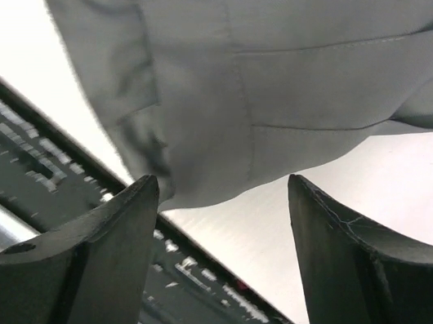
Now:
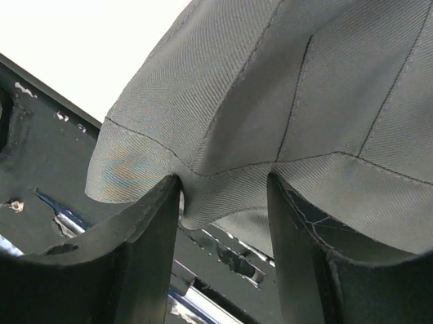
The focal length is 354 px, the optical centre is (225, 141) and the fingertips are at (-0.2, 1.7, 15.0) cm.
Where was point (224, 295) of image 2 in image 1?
[15, 198]
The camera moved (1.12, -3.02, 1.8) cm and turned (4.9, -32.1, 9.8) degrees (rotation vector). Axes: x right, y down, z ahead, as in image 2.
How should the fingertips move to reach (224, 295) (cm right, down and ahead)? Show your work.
Match in image 1: (15, 198)
Lens distortion: small
Corrected for the turn = (15, 198) rotated by (-4.9, 32.1, -9.8) degrees = (245, 235)
Parallax in y = 235 - 295 = -60 px
Pixels from centre = 235 - 141 = 94 px
Depth = (focal length * move down - pixels from centre * move ahead) / parallax = (354 * (-3.02) - 94 * 1.8) / (-60) = (-1069.08 - 169.2) / (-60) = -1238.28 / (-60) = 20.6 cm
Right of the camera = (x - centre x) * depth / focal length = (224 - 225) * 20.6 / 354 = -0.1 cm
Down from the camera = (y - centre y) * depth / focal length = (295 - 141) * 20.6 / 354 = 9.0 cm
Offset = (right, down, depth) - fingertips = (-0.1, 9.0, 20.6) - (-0.2, 1.7, 15.0) = (0.1, 7.3, 5.6) cm
Would closing now pinch that exact spot? no
